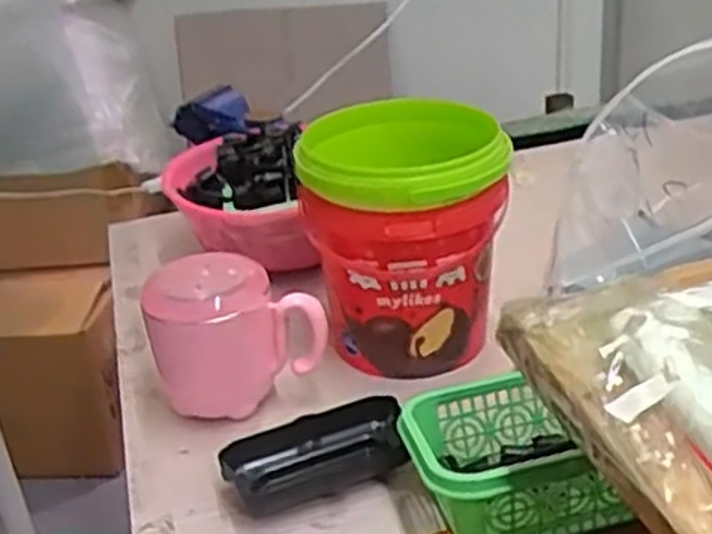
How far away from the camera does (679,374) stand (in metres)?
0.34

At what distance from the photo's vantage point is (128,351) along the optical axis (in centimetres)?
68.1

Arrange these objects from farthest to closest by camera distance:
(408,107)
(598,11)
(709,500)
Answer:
(598,11) → (408,107) → (709,500)

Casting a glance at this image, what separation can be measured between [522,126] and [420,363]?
519 millimetres

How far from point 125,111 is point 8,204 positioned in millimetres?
643

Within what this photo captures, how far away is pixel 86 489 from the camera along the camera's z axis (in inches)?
67.06

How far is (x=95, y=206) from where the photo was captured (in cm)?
119.1

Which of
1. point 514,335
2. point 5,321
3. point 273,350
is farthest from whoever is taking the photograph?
point 5,321

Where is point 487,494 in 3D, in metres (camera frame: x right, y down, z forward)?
(0.062, 0.107, 0.433)

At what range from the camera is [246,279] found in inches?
22.60

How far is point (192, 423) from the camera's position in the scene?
1.959 feet

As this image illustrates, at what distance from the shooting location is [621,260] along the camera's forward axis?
1.605 ft

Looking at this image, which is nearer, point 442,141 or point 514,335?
point 514,335

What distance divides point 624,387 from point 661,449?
1.28 inches

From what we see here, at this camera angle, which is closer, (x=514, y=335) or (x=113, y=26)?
(x=514, y=335)

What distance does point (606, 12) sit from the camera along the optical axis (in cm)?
180.8

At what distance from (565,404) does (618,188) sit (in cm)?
26.7

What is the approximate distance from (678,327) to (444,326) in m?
0.24

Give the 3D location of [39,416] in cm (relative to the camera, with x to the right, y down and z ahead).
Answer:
(-57.0, 26.9, 166.4)

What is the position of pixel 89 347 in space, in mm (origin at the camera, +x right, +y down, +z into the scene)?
(-460, 138, 1592)

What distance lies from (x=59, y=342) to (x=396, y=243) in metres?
1.18

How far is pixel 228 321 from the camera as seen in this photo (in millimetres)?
547

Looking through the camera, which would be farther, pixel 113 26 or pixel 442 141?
pixel 113 26
